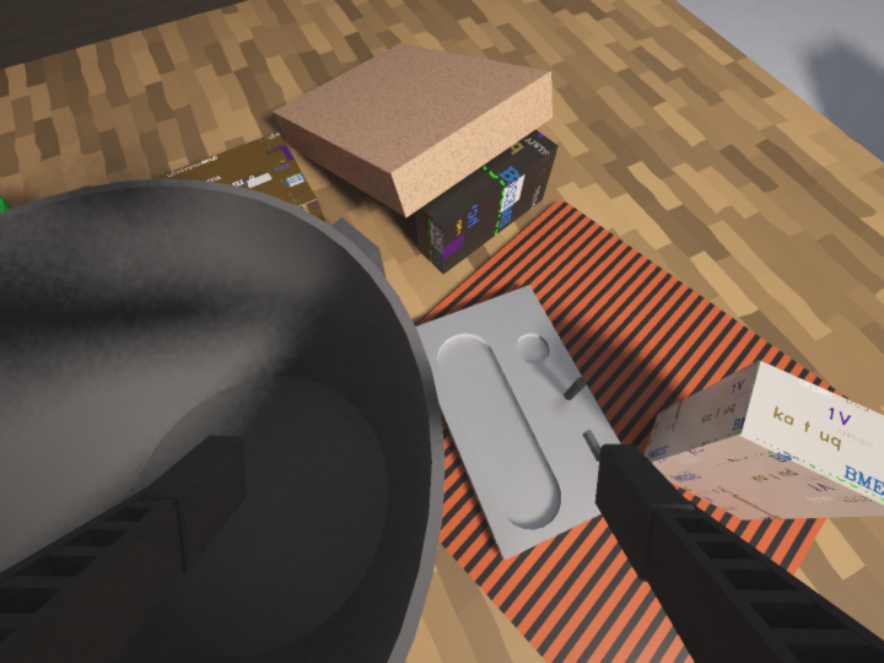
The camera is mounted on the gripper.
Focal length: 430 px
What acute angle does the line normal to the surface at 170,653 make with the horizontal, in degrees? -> About 27°.
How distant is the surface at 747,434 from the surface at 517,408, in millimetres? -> About 139 millimeters.
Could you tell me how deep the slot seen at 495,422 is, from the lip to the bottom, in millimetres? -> About 6 millimeters.
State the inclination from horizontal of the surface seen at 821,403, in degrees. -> About 0°.
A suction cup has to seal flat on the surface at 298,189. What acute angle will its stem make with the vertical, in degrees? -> About 0°.
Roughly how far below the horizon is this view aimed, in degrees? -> About 65°.
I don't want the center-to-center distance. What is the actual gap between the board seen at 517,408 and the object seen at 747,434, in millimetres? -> About 8 millimeters.
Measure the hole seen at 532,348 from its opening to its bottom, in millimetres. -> About 5 millimeters.
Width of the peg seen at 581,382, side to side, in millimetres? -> About 7 millimeters.
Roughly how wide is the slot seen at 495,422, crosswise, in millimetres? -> About 42 millimeters.
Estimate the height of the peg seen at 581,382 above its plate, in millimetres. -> About 31 millimeters.
